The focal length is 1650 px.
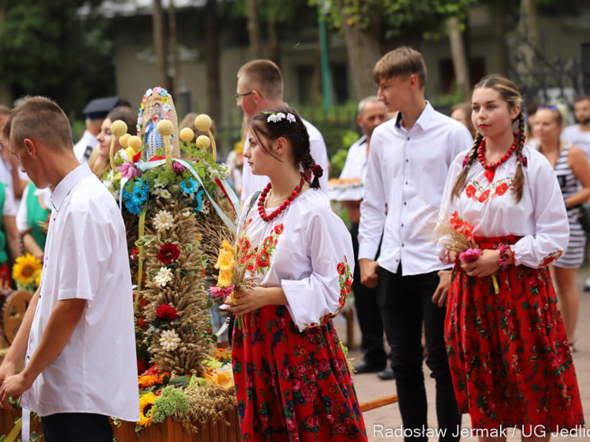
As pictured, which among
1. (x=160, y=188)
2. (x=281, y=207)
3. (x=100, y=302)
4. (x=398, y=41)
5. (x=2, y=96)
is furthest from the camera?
(x=2, y=96)

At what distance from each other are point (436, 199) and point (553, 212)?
1.14 metres

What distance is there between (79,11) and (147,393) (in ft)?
188

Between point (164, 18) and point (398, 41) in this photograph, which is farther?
point (164, 18)

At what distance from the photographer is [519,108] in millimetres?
8533

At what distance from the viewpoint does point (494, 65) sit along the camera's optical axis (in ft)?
208

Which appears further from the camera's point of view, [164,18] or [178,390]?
[164,18]

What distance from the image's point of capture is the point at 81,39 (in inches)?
2479

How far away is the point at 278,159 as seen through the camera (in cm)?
715

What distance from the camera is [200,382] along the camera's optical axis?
28.2 feet

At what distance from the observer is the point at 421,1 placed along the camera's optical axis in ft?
78.5

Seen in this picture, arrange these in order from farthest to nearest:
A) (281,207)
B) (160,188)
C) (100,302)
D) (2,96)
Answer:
(2,96)
(160,188)
(281,207)
(100,302)

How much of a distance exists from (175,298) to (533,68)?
20313 millimetres

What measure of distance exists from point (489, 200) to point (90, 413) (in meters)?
3.02

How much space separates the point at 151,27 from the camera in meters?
69.1

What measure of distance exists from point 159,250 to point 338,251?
2.29m

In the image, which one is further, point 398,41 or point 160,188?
point 398,41

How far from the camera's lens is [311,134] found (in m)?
9.76

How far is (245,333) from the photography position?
279 inches

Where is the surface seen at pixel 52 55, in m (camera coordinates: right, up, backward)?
(-8.58, 5.85, -58.21)

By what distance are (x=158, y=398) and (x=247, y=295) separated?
1737 millimetres

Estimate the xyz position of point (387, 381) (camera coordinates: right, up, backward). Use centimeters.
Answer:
(76, -132, -1357)

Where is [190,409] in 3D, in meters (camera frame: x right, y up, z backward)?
(-0.51, -0.93, -8.08)
